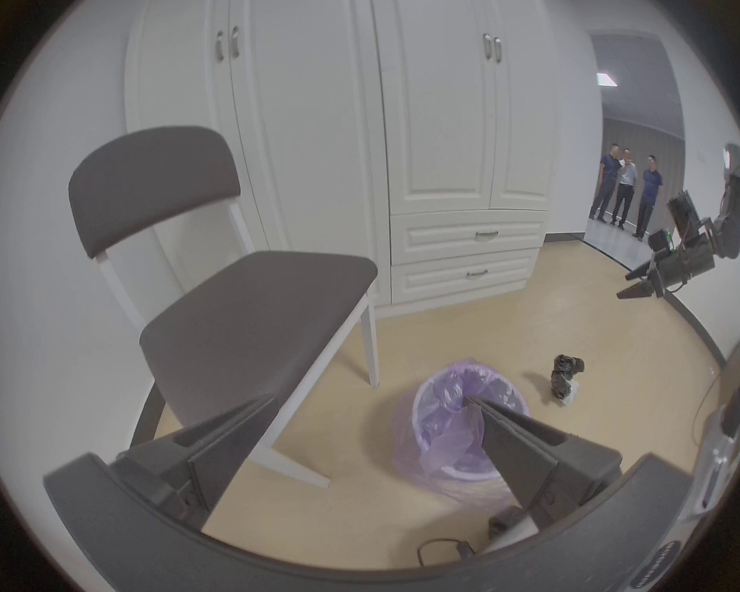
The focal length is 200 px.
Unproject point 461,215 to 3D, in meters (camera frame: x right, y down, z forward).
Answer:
(0.329, -0.291, 0.668)

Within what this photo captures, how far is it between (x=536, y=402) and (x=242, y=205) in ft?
3.63

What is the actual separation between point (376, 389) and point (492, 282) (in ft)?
2.40

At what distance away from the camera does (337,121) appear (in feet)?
1.45

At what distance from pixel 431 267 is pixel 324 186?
485 mm

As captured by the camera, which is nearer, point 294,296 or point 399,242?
point 294,296

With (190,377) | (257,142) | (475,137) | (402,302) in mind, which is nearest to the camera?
(190,377)

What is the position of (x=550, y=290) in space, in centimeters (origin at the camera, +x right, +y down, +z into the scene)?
(106.3, -3.4, 95.5)

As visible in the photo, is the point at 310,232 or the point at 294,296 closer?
the point at 294,296

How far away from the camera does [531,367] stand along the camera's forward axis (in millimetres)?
604

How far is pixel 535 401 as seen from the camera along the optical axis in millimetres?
497

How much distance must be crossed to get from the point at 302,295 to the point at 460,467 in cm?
38.7

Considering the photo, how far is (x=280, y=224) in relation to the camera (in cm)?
57.8

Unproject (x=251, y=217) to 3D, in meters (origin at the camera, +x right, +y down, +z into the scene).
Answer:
(-0.359, -0.241, 0.543)

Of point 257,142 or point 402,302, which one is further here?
point 402,302

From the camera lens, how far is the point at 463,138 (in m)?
0.52

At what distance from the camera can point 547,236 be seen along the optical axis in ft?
4.89

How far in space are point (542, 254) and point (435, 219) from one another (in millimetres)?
1360

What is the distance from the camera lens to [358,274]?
0.34 meters

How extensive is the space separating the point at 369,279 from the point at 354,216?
344 millimetres

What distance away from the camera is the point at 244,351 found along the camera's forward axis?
0.705ft

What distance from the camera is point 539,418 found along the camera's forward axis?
1.487ft

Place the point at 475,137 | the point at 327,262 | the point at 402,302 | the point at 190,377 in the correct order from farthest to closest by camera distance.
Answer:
1. the point at 402,302
2. the point at 475,137
3. the point at 327,262
4. the point at 190,377
